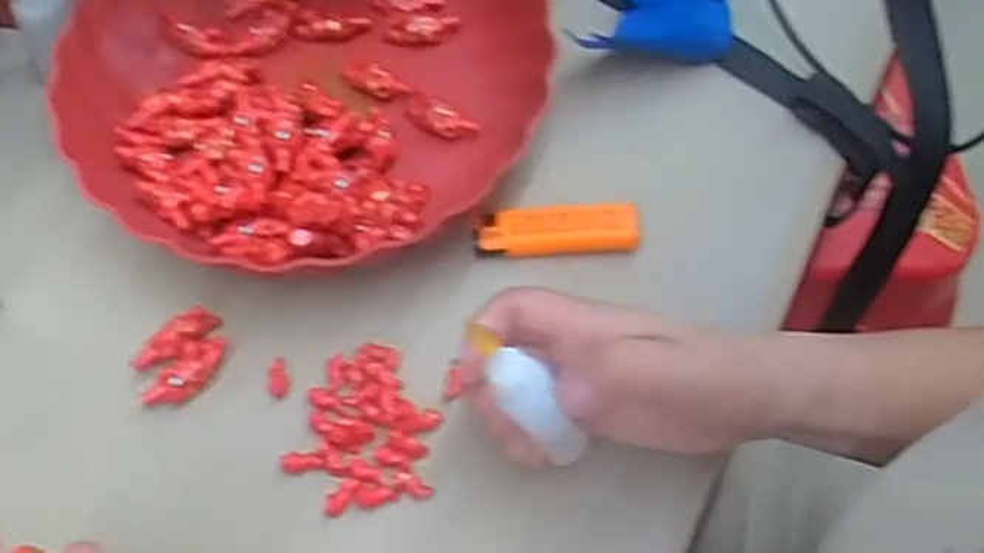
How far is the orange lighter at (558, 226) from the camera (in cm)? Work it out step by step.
Opposite edges: (475, 235), (639, 225)
Physical size ≈ 7.9 cm
Apparent size = sqrt((639 - 475)^2 + (235 - 225)^2) = 164 px
Focal length ≈ 950 px
Distance from the camera = focal length * physical size / apparent size = 950 * 7.9 / 164 = 45.8 cm
